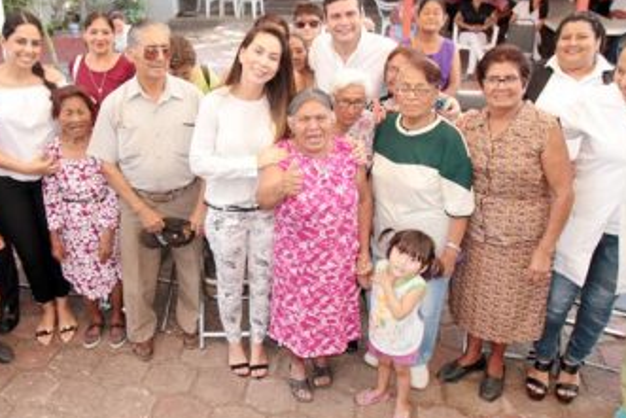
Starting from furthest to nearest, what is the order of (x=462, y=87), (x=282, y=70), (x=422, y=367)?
(x=462, y=87) → (x=422, y=367) → (x=282, y=70)

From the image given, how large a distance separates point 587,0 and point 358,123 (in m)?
6.16

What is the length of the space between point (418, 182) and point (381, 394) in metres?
1.15

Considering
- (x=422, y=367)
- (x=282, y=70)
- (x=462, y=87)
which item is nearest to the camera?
(x=282, y=70)

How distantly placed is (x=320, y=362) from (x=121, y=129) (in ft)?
5.29

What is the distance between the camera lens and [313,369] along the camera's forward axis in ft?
10.6

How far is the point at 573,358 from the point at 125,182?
246 centimetres

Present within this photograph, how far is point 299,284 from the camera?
2896 mm

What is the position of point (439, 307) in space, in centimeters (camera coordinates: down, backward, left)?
(48, -298, -60)

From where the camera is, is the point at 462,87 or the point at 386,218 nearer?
the point at 386,218

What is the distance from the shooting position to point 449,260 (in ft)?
9.16

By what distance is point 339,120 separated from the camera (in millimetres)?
2731

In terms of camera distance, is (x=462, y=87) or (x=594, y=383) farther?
(x=462, y=87)

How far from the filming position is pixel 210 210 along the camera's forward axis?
9.43 ft

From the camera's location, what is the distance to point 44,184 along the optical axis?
3.05m

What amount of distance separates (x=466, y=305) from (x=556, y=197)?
28.2 inches

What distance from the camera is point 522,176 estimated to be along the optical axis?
8.75 feet

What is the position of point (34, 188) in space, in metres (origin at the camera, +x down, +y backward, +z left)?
(-0.12, -3.12, 1.57)

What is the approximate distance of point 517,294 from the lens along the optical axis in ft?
9.63

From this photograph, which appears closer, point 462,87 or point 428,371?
point 428,371

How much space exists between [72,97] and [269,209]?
46.2 inches

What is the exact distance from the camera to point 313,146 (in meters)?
2.59

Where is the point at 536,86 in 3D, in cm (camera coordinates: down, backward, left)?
(-80, -391, -141)
